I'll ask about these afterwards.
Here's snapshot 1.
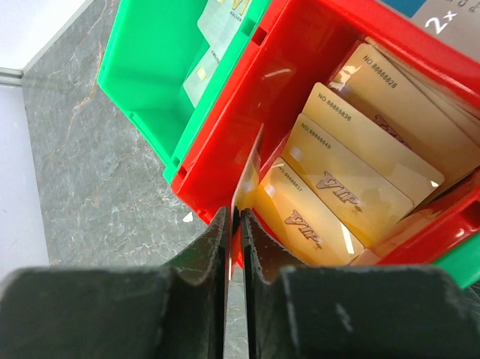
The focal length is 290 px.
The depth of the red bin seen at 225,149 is 18.4 centimeters.
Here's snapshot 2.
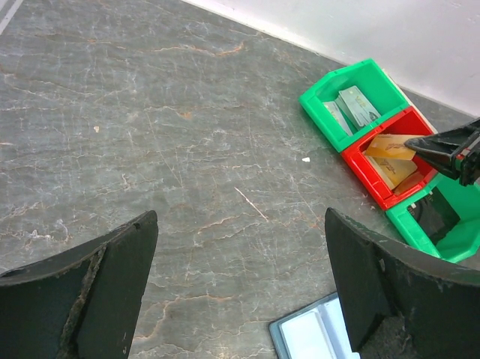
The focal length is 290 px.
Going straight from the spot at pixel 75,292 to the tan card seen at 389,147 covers 53.0 centimeters.
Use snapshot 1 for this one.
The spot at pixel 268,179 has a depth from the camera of 22.6 centimeters.
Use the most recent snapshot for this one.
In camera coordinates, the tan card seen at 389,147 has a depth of 50.8 centimeters.
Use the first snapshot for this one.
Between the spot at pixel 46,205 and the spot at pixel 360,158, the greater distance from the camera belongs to the spot at pixel 46,205.
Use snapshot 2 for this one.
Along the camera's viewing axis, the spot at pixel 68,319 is 7.4 centimeters out.
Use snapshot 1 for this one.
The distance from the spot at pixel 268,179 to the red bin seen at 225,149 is 5.5 centimeters.
